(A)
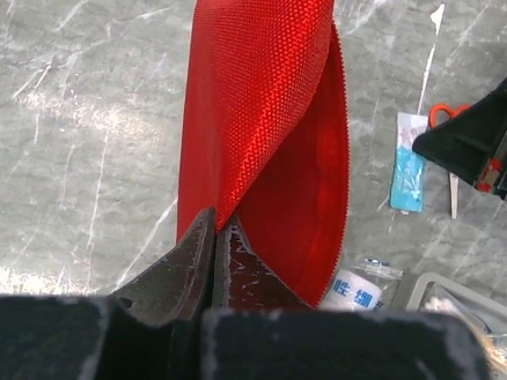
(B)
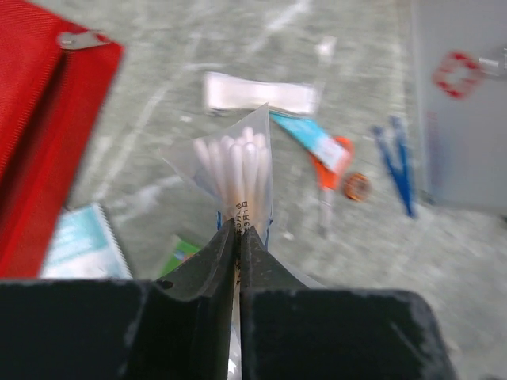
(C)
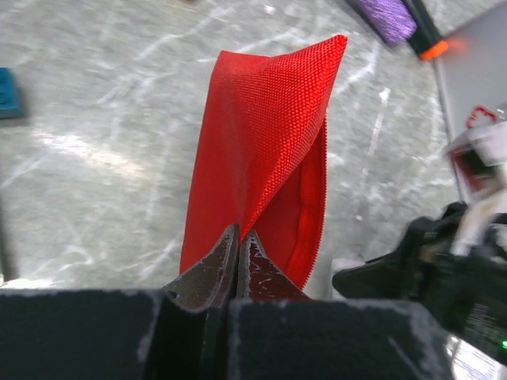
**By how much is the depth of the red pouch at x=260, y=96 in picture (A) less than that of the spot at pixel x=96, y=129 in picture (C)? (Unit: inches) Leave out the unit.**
7

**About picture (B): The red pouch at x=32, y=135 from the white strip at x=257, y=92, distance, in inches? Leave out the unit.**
6

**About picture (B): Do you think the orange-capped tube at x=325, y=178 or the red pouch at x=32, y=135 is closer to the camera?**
red pouch

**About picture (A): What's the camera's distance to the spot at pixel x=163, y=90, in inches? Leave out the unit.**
13

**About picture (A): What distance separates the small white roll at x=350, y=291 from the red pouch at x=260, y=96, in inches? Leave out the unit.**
9

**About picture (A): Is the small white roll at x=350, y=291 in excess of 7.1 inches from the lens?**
yes

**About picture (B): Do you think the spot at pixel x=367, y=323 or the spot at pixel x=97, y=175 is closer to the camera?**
spot at pixel x=367, y=323

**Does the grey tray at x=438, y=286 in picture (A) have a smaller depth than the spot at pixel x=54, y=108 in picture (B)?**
no

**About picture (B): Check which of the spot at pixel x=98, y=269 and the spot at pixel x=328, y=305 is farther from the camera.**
spot at pixel x=98, y=269

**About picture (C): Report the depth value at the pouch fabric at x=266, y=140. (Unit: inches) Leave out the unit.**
5

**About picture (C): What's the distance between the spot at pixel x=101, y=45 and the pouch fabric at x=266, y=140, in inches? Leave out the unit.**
10

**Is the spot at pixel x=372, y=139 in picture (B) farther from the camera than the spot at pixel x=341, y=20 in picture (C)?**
no

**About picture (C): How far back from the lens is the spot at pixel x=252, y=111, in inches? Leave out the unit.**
6

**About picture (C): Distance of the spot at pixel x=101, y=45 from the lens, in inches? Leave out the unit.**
12

